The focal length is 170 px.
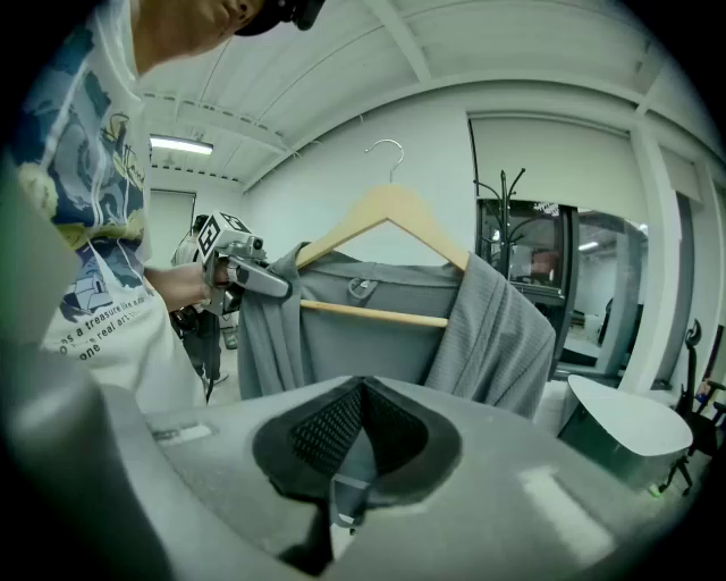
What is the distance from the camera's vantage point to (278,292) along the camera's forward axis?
0.215 m

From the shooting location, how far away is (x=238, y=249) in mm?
224

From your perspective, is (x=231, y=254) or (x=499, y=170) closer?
(x=231, y=254)

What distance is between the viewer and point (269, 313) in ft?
0.753

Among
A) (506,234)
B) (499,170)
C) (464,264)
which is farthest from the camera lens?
(499,170)

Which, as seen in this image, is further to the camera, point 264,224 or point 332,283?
point 264,224

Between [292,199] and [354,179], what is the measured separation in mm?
955

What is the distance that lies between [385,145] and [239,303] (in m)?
1.577

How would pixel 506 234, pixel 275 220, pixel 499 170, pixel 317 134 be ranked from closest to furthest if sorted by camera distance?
pixel 506 234, pixel 499 170, pixel 317 134, pixel 275 220

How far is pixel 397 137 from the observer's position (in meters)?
1.111

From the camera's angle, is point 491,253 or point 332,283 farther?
point 491,253

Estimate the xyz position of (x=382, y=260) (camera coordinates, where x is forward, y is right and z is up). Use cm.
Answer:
(125.7, 13.3, 21.6)

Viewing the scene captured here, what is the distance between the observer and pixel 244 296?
23.6 cm

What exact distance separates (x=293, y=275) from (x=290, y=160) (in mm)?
2543

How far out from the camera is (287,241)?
1.922 metres

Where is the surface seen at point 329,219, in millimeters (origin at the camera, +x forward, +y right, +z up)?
(1536, -335, 661)

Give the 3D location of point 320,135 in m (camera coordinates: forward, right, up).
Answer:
(1.563, -0.517, 1.788)

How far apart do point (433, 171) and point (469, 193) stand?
29.2 centimetres

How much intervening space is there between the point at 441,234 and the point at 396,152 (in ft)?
4.636

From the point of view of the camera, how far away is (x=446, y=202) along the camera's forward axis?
985 mm

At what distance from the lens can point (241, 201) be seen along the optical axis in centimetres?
266.1

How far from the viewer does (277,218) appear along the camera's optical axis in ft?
6.755

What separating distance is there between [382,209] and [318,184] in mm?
1821
